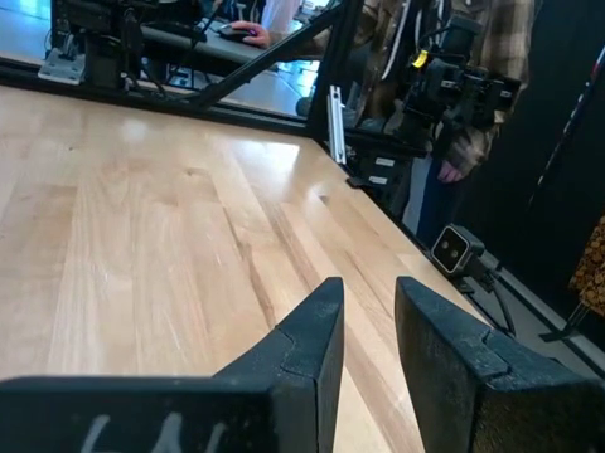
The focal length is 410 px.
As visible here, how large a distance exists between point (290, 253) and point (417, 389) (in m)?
0.330

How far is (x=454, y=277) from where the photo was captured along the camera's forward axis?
46.7 cm

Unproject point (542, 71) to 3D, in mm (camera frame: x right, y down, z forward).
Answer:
(897, -583, 1451)

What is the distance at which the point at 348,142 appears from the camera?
2.611 feet

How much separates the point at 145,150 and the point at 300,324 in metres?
0.508

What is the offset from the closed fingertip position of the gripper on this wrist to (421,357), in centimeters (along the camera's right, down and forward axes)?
(0.5, 0.7, -2.7)

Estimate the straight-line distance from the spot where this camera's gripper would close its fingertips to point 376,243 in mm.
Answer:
386

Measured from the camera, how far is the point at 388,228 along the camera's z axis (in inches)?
21.06

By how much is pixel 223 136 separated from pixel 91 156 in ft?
0.755

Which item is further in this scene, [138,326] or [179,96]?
[179,96]

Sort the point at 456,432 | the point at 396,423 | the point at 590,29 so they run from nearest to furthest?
1. the point at 456,432
2. the point at 396,423
3. the point at 590,29

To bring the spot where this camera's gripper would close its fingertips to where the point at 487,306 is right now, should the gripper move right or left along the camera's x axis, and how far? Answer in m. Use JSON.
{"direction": "right", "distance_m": 0.196}

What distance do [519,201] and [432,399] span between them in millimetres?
1690

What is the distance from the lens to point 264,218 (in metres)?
0.463

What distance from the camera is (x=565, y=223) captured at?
4.596 ft

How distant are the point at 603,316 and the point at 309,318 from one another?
165.9 centimetres

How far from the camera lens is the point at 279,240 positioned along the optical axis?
427 millimetres

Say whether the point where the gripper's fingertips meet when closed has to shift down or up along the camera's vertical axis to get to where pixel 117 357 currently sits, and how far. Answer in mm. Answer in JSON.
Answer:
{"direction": "down", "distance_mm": 59}

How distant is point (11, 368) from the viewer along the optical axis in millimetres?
229

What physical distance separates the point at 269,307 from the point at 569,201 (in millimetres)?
1451

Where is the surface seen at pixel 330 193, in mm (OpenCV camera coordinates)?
(41, -48, 585)

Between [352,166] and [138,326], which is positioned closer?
[138,326]

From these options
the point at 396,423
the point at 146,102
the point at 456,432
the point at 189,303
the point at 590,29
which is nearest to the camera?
the point at 456,432

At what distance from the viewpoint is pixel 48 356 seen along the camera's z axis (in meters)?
0.240

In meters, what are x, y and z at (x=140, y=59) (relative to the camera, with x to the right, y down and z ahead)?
(-0.257, -0.267, 0.673)

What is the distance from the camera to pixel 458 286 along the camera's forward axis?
45.4 centimetres

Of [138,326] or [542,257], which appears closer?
[138,326]
